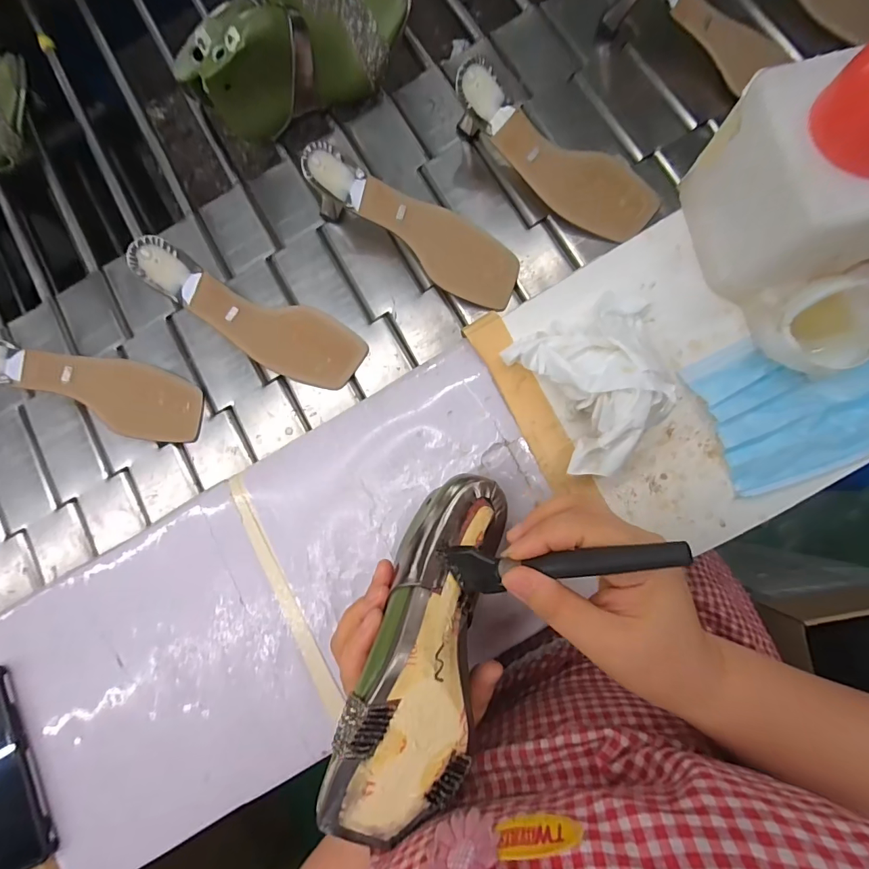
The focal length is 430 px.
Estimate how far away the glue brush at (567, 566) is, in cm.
23.8
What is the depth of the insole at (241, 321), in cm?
43.3
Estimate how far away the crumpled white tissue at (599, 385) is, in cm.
34.2
